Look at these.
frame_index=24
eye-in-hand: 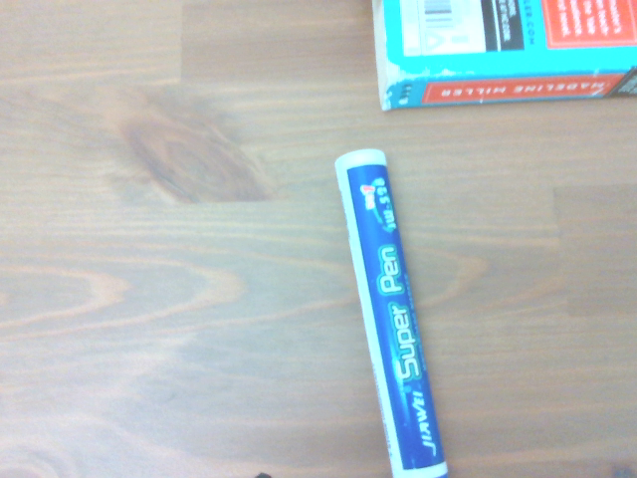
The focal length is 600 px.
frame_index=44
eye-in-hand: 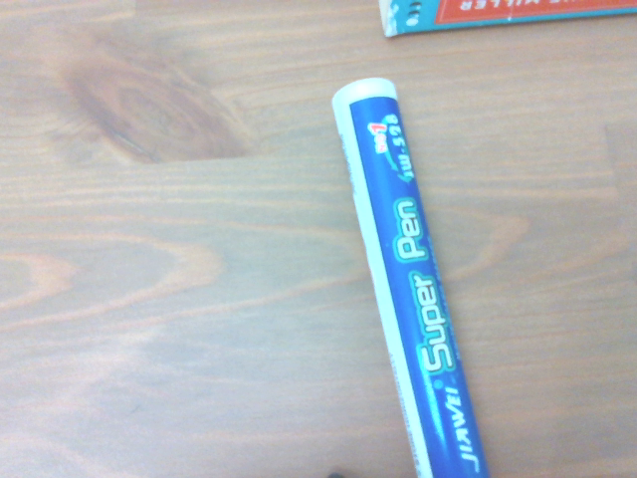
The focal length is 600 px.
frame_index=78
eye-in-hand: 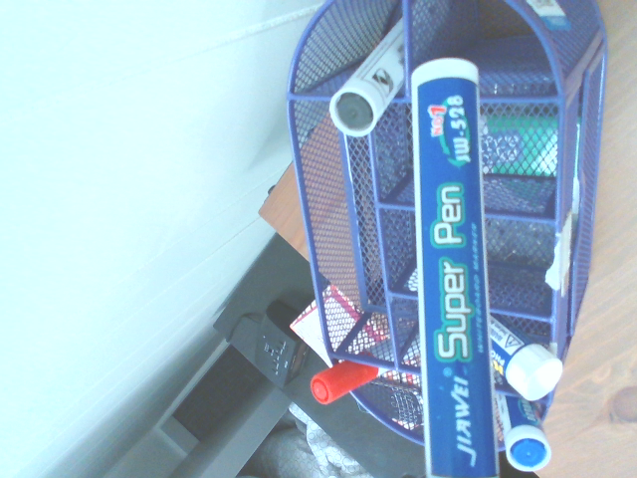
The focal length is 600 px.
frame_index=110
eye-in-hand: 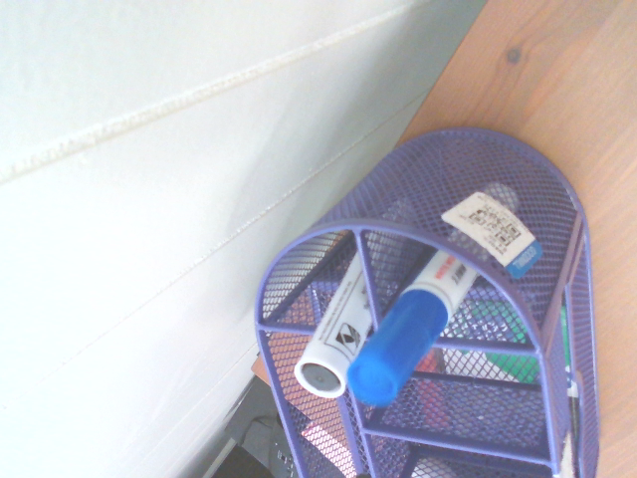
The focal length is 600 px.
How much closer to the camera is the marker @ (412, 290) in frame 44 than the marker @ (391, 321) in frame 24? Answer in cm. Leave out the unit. 4.4
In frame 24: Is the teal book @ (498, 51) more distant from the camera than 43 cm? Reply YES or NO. NO
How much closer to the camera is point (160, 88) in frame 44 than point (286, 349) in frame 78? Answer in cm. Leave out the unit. 69.3
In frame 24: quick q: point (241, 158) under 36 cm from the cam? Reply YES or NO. YES
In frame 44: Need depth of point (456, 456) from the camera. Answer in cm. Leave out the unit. 13.7
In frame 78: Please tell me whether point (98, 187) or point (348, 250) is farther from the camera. point (348, 250)
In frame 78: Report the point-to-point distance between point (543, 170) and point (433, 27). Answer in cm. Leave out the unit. 7.4
